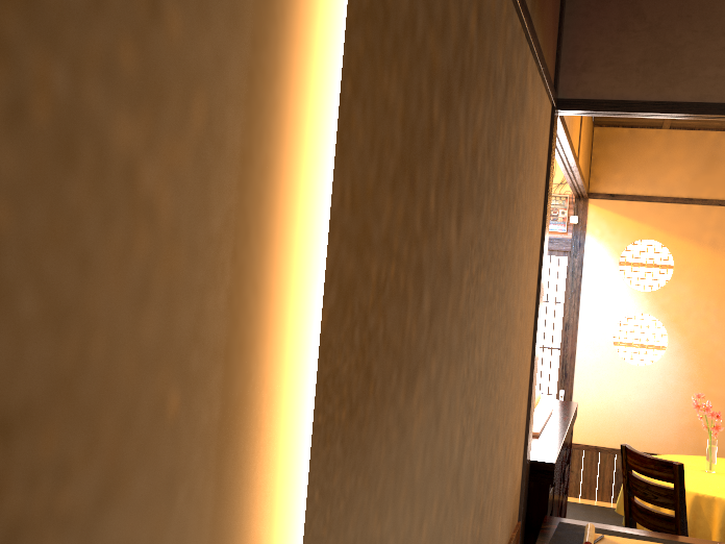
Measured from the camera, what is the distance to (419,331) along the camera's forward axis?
159 centimetres

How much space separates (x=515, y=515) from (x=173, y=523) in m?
2.94

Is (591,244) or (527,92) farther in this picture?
(591,244)

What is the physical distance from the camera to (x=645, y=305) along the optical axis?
7437 millimetres

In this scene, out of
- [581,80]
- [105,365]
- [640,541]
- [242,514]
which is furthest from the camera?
[581,80]

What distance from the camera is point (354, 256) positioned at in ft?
3.83

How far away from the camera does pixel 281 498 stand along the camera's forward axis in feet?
3.84

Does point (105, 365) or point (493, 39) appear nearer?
point (105, 365)

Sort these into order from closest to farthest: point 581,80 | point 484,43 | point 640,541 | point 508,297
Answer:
point 484,43 → point 508,297 → point 640,541 → point 581,80

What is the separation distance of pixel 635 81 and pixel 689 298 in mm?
4019

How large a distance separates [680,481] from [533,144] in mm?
1934

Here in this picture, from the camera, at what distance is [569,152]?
5019mm

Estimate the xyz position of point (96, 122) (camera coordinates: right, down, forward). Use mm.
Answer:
(-195, -109, 673)

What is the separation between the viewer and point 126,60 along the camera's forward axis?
708 mm

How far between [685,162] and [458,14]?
6.17 m

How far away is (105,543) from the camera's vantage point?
739 mm

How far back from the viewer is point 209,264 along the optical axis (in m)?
0.89

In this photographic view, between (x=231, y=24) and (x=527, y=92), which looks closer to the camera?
(x=231, y=24)

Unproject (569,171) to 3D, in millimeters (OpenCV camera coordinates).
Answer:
(1336, -650, 5974)

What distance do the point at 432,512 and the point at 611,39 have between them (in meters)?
2.55

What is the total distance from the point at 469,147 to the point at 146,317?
1.25 metres

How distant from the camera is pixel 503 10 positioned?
2.24 meters

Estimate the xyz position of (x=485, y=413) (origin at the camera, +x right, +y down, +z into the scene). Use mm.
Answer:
(336, 384, 2521)
